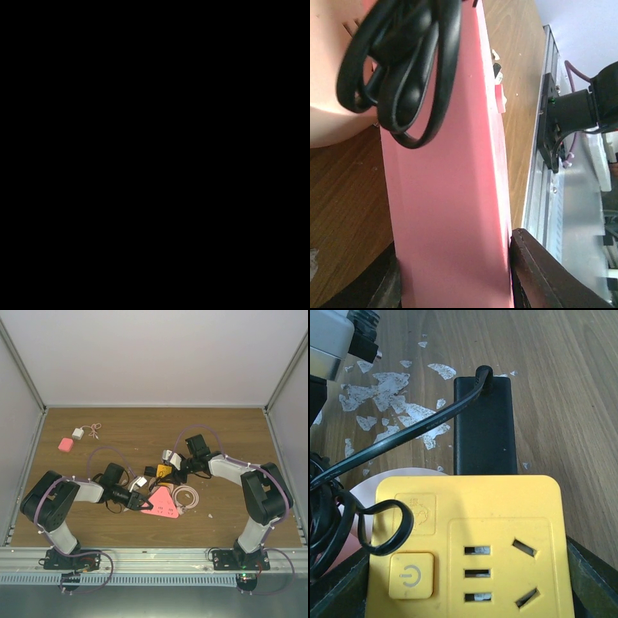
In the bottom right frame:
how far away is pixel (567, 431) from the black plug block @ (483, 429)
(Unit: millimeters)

113 millimeters

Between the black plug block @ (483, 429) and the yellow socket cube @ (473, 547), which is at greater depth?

The black plug block

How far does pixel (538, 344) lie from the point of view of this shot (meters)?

0.228 meters

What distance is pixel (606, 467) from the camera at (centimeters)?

17.6 centimeters

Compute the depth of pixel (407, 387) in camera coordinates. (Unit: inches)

8.5 inches

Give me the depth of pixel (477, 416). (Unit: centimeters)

10.5 centimeters

